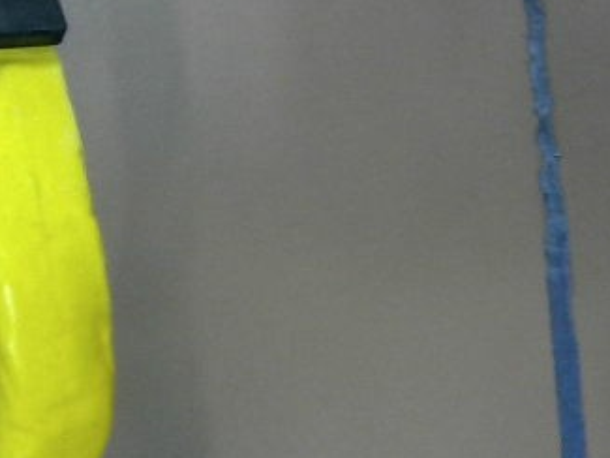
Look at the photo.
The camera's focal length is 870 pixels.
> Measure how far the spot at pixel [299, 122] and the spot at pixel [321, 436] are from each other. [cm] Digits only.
14.3
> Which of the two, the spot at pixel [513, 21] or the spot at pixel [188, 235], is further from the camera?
spot at pixel [188, 235]
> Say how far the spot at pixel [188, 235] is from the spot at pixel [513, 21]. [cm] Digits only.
18.7
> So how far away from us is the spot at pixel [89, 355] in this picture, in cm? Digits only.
28.4
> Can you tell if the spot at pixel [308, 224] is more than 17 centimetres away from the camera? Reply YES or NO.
YES
